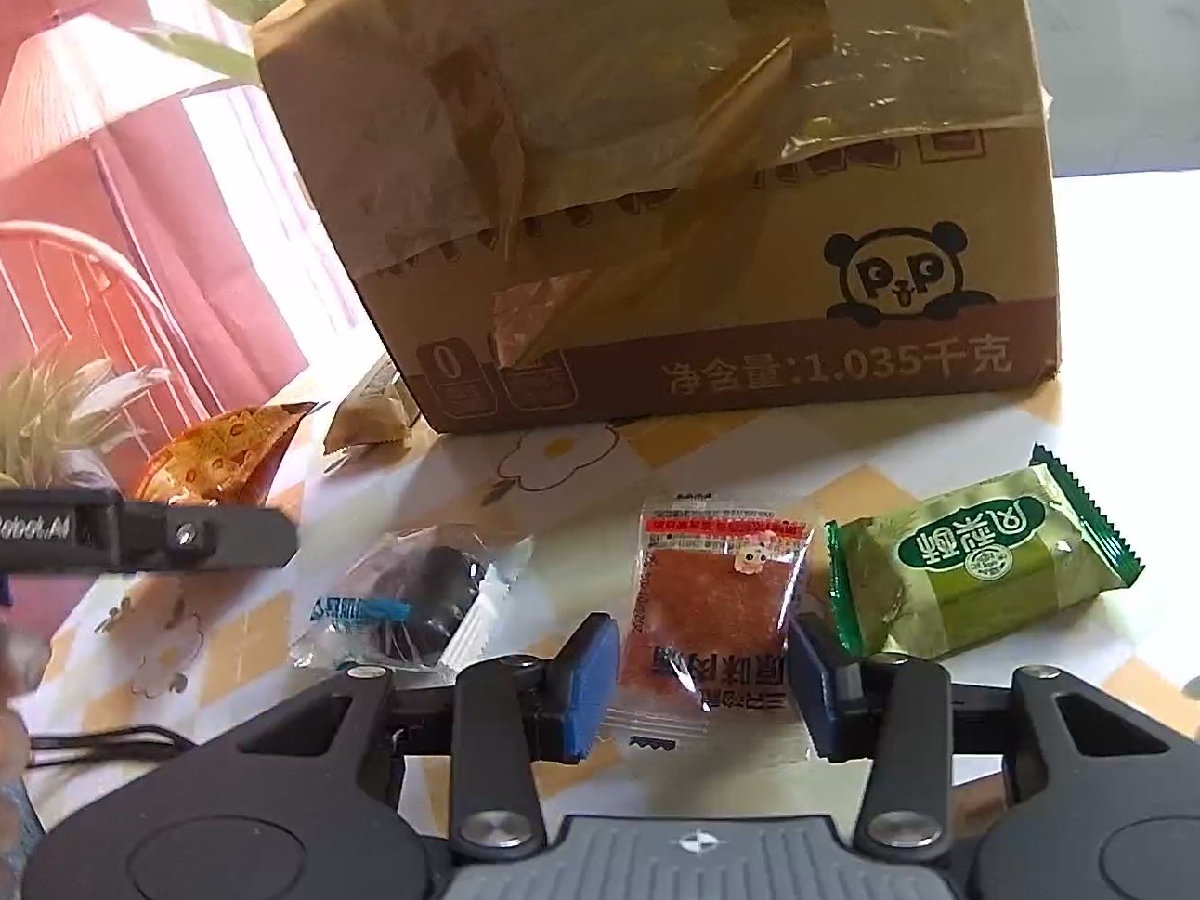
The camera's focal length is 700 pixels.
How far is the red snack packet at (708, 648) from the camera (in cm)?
15.7
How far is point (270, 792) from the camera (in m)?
0.055
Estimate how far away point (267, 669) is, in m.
0.232
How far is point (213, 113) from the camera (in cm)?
47.4
